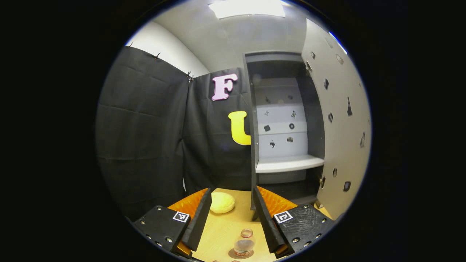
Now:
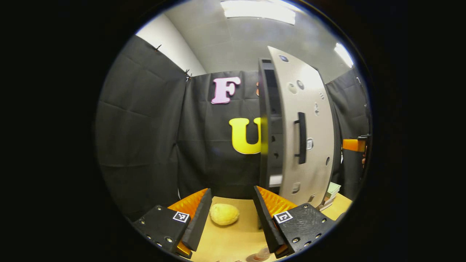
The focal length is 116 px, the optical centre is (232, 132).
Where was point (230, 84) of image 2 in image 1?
[228, 81]
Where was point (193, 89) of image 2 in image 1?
[195, 89]
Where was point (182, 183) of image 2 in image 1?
[187, 174]
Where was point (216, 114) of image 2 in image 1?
[217, 109]
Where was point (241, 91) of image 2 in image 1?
[238, 86]
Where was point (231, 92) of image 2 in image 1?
[229, 88]
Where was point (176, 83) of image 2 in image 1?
[179, 85]
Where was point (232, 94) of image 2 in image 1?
[230, 90]
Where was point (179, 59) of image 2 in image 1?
[180, 63]
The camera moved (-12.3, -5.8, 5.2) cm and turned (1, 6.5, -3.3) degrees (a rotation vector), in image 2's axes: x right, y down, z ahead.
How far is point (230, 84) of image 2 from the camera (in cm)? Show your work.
Match in image 1: (228, 81)
Lens distortion: too large to triangulate
Estimated depth ~ 111.6 cm
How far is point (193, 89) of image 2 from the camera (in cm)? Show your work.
Match in image 1: (195, 89)
Lens distortion: too large to triangulate
Estimated depth ~ 122.7 cm
